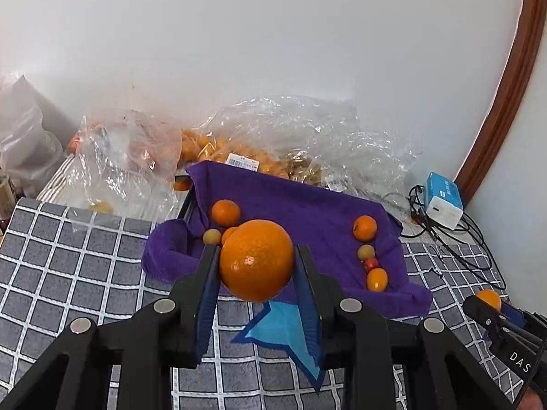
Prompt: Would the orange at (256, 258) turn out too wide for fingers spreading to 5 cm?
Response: no

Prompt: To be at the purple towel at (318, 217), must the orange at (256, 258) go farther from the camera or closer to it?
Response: farther

